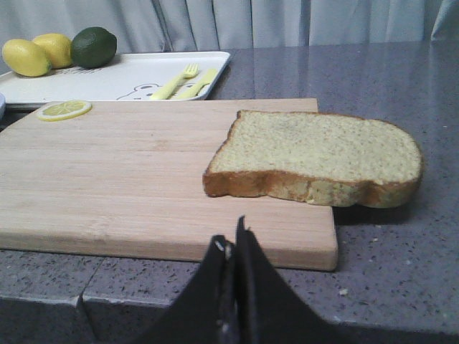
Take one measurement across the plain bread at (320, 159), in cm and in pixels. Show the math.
Real size ≈ 13.8 cm
Opposite edges: (217, 151), (422, 167)
Size in pixels = √((422 − 217)² + (167 − 151)²) = 206 px
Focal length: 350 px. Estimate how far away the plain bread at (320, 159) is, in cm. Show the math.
Depth = focal length × real size / size in pixels = 350 × 13.8 / 206 = 23.4 cm
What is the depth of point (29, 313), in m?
0.202
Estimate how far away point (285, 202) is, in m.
0.233
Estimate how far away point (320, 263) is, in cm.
19.8
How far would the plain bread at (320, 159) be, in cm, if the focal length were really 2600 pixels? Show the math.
Depth = focal length × real size / size in pixels = 2600 × 13.8 / 206 = 174.2 cm
